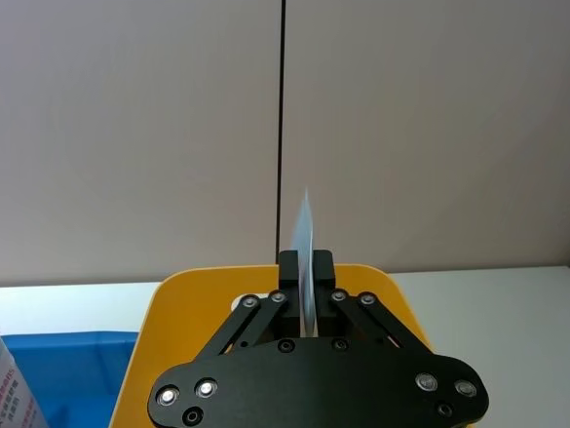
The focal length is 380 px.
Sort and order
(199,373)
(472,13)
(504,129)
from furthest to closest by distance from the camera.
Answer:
(504,129) > (472,13) > (199,373)

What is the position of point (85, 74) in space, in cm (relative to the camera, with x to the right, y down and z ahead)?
(-18.7, -13.0, 35.7)

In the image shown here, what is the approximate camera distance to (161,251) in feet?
1.551

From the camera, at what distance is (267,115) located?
397 mm

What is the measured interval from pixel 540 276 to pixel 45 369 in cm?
59.8

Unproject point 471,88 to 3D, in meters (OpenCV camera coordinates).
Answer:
(0.198, -0.134, 0.401)

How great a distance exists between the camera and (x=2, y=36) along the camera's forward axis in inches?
13.17

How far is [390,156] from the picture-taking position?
0.436 metres

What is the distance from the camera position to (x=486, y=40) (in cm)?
37.7

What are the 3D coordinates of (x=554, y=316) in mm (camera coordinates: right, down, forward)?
(331, 126, 460)

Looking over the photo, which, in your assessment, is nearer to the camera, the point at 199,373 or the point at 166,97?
the point at 199,373

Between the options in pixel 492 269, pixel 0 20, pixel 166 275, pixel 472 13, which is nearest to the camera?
pixel 0 20

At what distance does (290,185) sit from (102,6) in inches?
9.77

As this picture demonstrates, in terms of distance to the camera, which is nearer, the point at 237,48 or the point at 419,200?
the point at 237,48

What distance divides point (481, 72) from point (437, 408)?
1.295ft

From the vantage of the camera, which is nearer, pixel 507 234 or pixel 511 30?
pixel 511 30

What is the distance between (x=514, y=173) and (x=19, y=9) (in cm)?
54.2

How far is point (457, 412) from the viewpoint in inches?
3.71

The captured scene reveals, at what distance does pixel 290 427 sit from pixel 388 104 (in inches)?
14.52

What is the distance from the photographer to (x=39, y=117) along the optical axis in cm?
37.4

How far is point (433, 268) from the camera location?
21.10 inches

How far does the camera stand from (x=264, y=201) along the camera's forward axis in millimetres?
451

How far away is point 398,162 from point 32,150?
391 mm
